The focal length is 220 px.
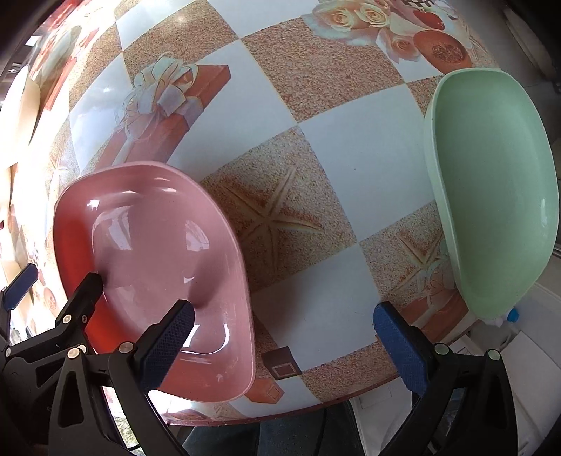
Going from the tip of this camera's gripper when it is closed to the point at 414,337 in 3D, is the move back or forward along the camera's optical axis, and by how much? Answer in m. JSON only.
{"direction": "back", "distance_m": 0.055}

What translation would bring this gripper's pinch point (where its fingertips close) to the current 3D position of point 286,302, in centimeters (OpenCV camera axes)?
(0.1, 0.3, 0.0)

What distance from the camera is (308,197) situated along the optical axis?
0.116 meters

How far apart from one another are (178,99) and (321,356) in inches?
7.93

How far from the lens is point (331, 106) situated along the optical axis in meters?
0.106

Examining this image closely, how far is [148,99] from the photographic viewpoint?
0.107m

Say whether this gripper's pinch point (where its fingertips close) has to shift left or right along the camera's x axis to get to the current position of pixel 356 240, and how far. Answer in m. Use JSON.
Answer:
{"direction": "right", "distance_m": 0.040}

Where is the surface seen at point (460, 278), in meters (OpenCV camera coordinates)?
(0.099, 0.022, 0.090)

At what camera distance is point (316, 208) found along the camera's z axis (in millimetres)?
117

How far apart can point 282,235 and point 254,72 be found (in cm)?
10.3

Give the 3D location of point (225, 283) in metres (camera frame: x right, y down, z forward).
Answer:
(-0.033, 0.026, 0.119)

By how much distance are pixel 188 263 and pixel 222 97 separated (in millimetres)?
102

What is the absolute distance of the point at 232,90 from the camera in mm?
106

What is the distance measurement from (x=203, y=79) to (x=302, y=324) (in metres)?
0.171

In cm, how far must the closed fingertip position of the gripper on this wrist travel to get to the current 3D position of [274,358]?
5.1

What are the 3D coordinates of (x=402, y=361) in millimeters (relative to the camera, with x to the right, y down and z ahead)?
(53, 55, 74)

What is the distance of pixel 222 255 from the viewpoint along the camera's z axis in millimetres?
115

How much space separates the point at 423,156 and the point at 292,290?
0.118 m

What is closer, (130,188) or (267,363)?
(130,188)

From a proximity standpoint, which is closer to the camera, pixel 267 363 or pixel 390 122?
pixel 390 122

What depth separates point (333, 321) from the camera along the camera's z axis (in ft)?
0.429

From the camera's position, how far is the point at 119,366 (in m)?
0.049

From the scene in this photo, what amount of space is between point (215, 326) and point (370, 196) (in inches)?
4.91

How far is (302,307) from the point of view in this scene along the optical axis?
0.129 meters
